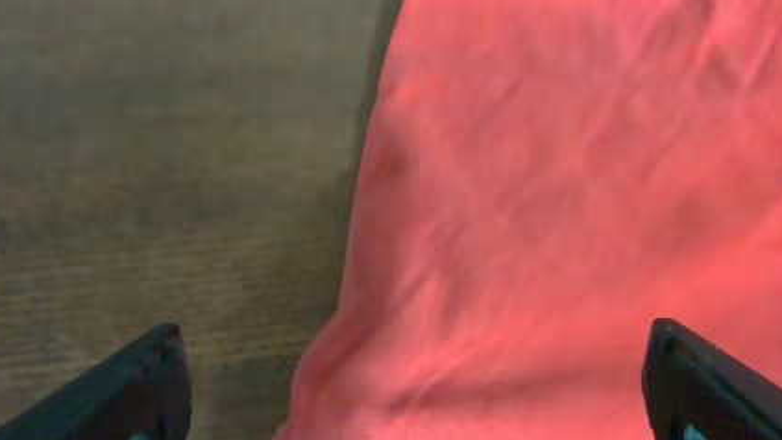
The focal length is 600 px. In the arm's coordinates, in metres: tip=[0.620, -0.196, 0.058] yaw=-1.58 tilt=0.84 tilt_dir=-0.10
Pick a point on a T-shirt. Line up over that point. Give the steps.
T-shirt: at (688, 137)
Spot straight below the gripper: (393, 362)
Error right in the picture ≈ 0.084 m
Error up in the picture ≈ 0.062 m
Picture right, in the arm's axes = (cos(yaw), sin(yaw)) = (cos(-1.58), sin(-1.58)) = (-0.009, -1.000)
Picture up, in the arm's axes = (-sin(yaw), cos(yaw)) = (1.000, -0.009)
Move = error right × picture right + error up × picture up = 0.084 × (-0.009, -1.000) + 0.062 × (1.000, -0.009) = (0.061, -0.085) m
Target = tip + move = (0.620, -0.196) + (0.061, -0.085) = (0.681, -0.281) m
Distance to move = √(0.061² + (-0.085)²) = 0.105 m
Already lined up (within 0.02 m)? 0.105 ≥ 0.02, so no
